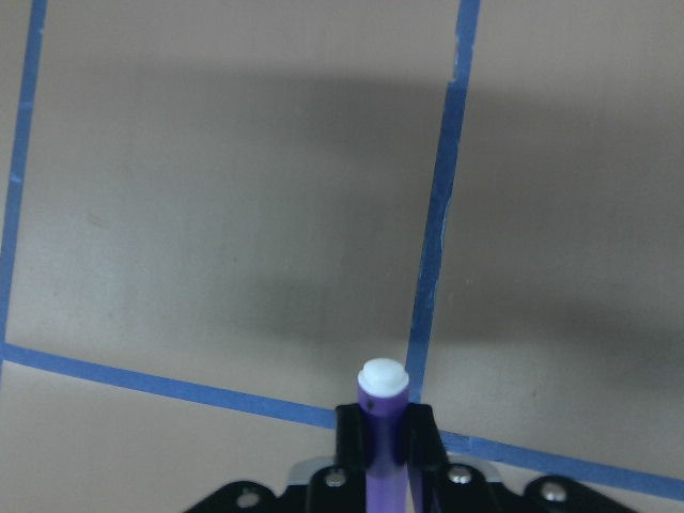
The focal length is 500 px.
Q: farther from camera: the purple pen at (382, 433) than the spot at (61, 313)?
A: no
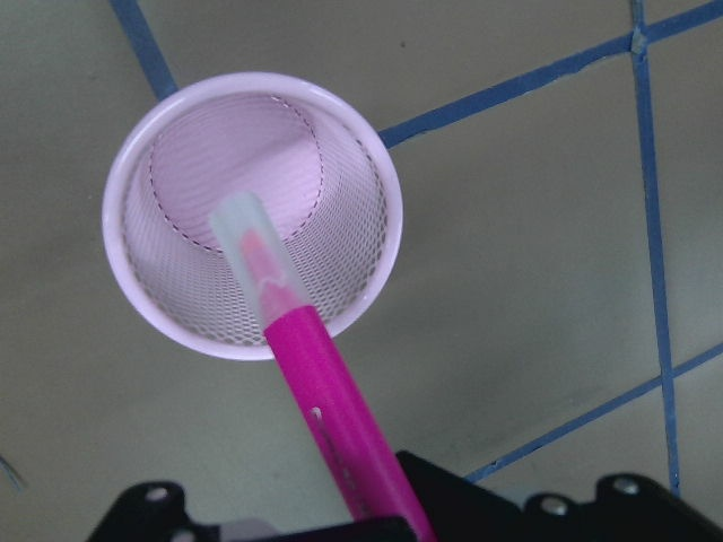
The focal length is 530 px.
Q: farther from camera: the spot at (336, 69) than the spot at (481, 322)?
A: no
